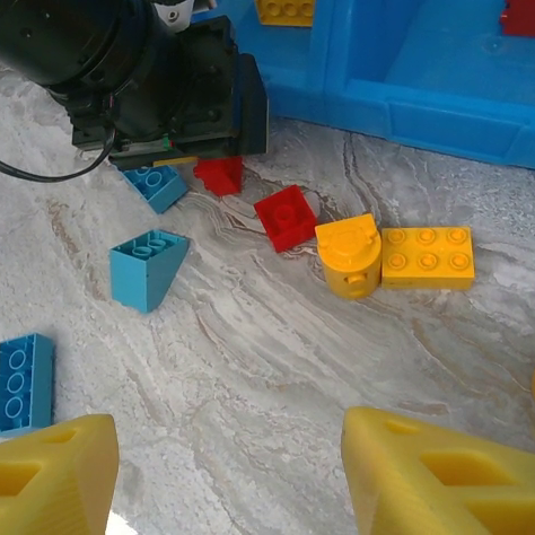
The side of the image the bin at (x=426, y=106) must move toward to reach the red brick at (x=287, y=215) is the left.
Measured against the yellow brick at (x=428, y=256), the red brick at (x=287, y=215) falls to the left in the image.
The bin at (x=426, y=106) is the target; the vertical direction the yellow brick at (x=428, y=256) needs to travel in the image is up.
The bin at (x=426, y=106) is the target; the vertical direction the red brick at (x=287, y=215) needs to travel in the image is up.
